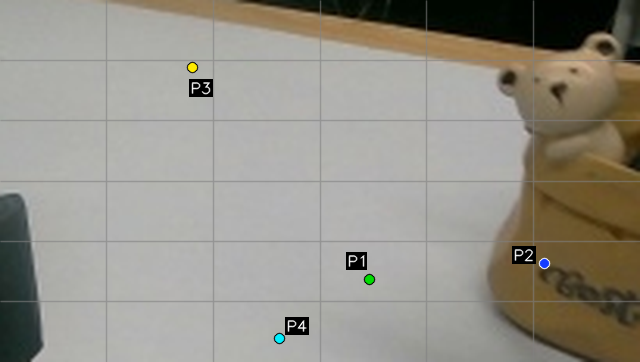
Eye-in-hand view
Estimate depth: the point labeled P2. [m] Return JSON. {"result_m": 0.222}
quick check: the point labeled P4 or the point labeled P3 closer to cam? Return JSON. {"result": "point labeled P4"}
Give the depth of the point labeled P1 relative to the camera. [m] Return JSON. {"result_m": 0.276}
